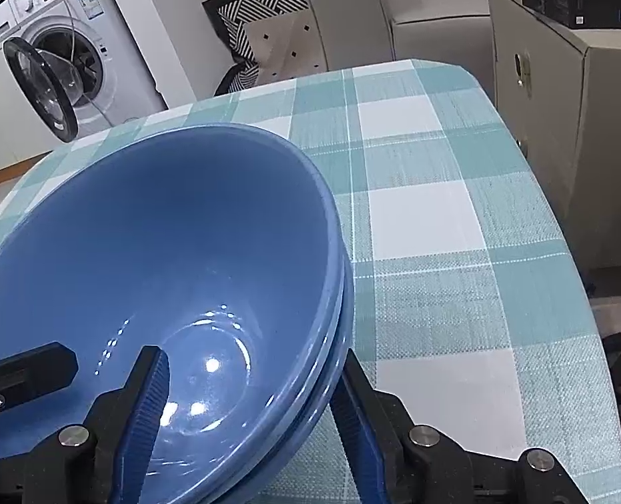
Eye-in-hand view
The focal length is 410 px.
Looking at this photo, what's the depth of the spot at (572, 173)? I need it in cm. About 46.9 centimeters.
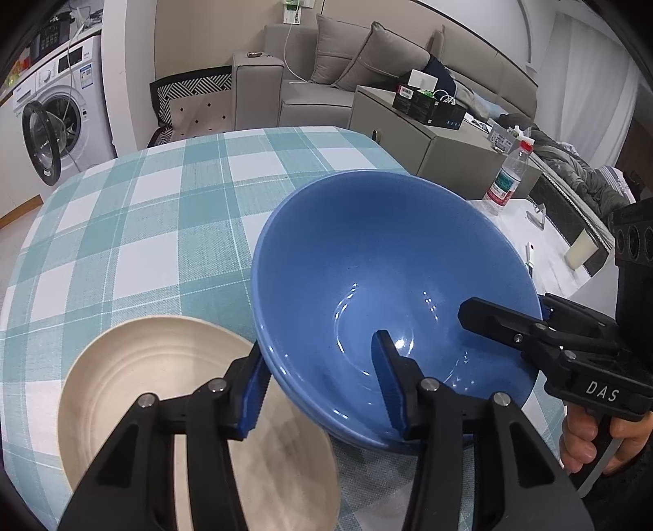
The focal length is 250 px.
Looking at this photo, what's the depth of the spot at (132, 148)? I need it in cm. About 87.1 centimeters.
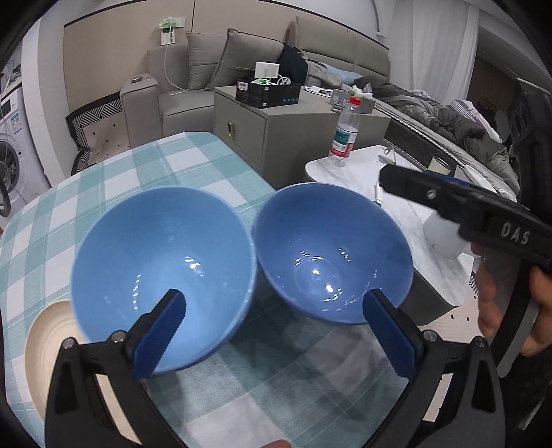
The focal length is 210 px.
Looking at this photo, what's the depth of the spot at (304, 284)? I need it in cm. About 23.8 centimeters.
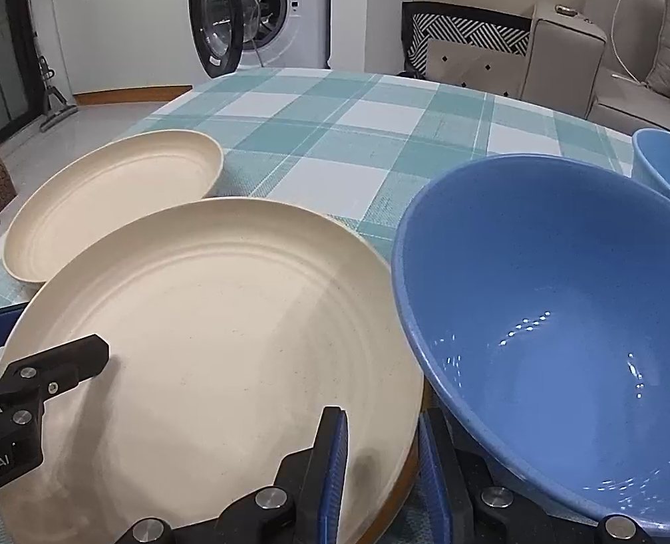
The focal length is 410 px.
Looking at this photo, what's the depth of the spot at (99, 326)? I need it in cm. About 19.0 centimeters.
